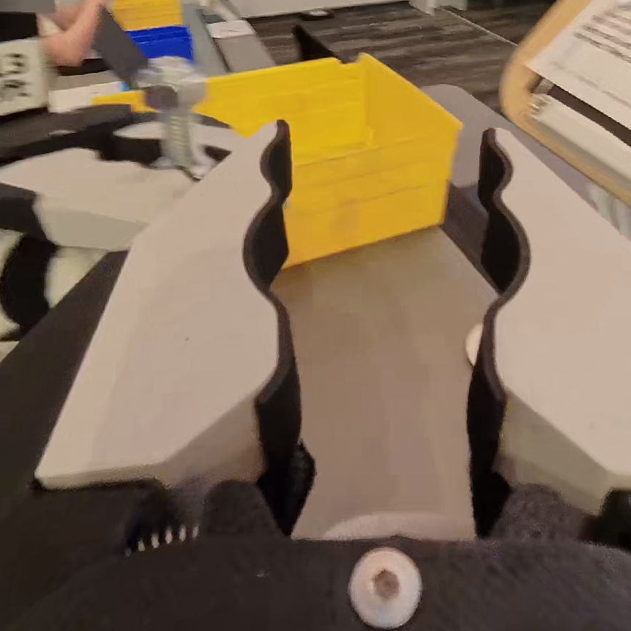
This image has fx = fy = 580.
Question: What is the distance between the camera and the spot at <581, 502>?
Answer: About 68 millimetres.

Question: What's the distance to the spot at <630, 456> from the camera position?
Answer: About 65 millimetres.

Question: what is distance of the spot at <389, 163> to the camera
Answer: About 446 millimetres.

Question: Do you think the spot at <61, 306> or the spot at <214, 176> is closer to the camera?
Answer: The spot at <61, 306>.

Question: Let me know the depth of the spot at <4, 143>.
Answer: About 210 millimetres.

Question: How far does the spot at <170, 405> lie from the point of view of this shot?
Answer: About 76 millimetres.

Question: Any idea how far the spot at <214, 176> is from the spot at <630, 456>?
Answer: About 82 millimetres.

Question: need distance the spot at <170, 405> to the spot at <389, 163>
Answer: About 402 millimetres.

